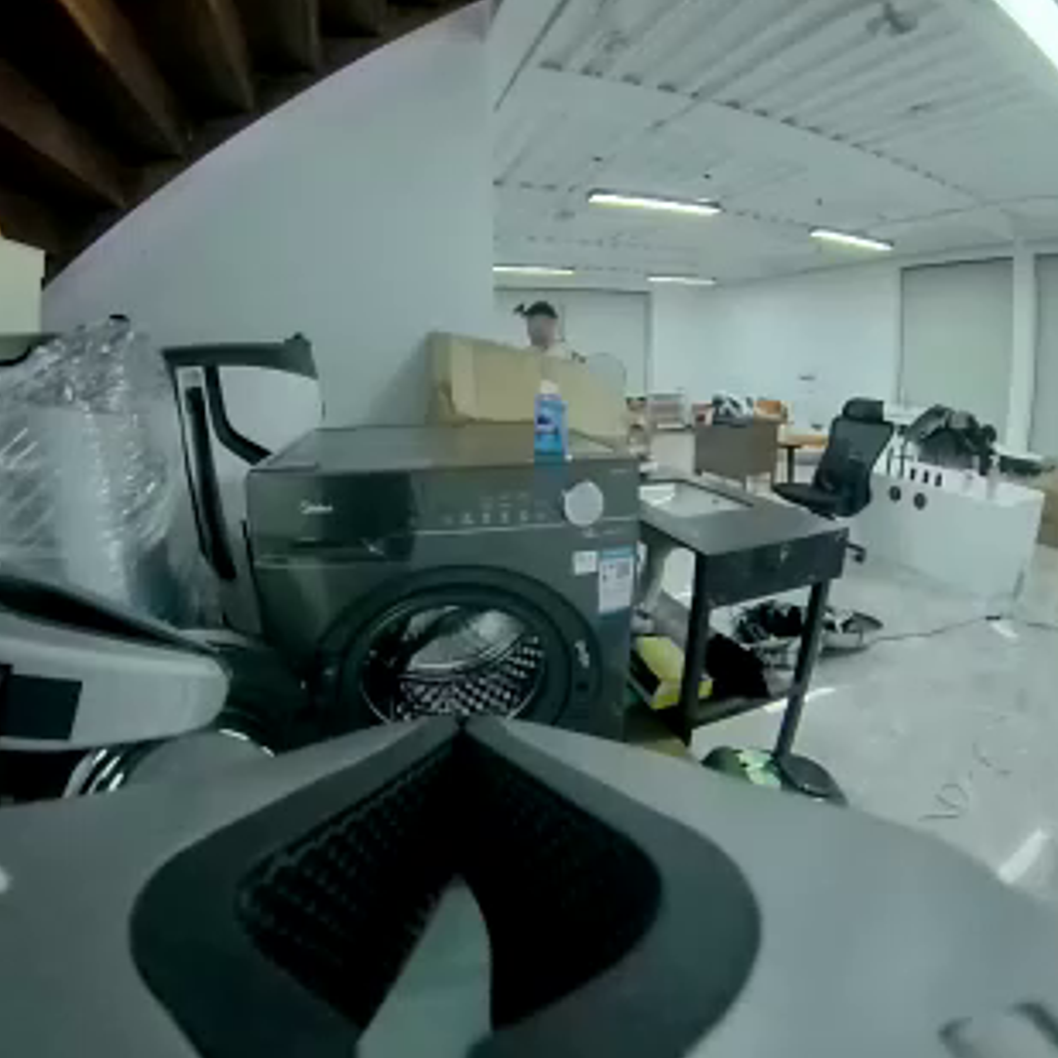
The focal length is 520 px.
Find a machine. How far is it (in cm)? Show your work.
Position in the image: (429, 583)
Endpoints: (254, 572), (631, 577)
Apparent span = √((631 - 254)² + (577 - 572)²) = 377 px
Actual span ≈ 55.8 cm
Distance from the camera = focal length × actual span / apparent span = 520 × 55.8 / 377 = 77.0 cm
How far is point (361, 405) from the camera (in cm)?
182.7
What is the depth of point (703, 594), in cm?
112.5
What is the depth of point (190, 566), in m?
0.782
